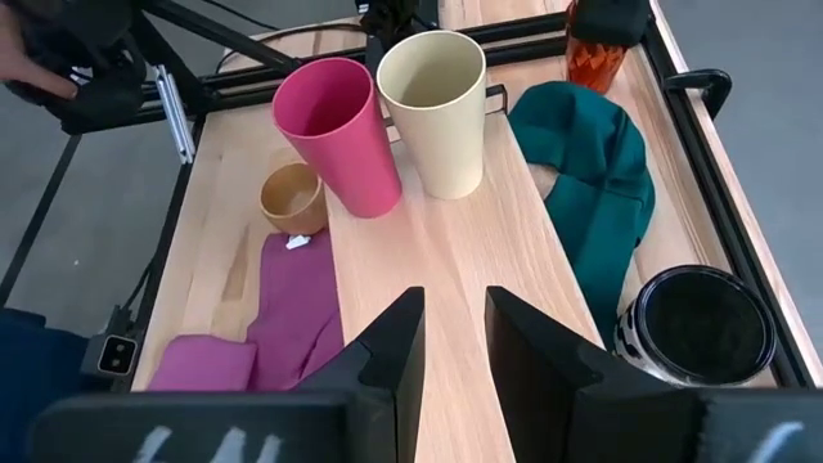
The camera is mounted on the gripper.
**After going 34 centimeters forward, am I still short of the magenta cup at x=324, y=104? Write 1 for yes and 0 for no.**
0

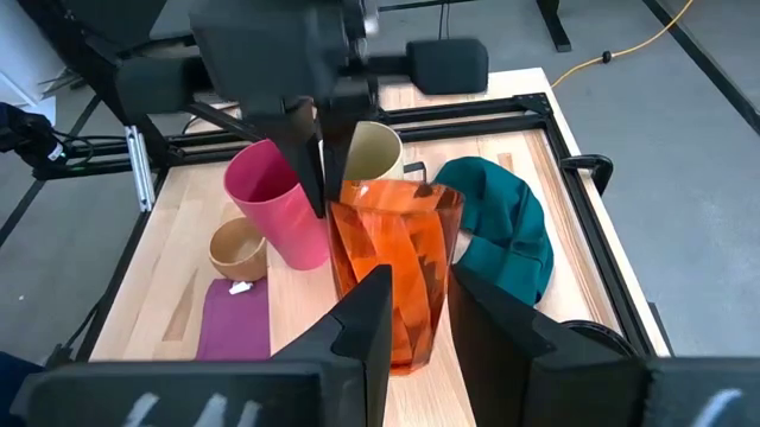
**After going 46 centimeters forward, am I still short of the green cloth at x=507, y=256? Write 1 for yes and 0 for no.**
0

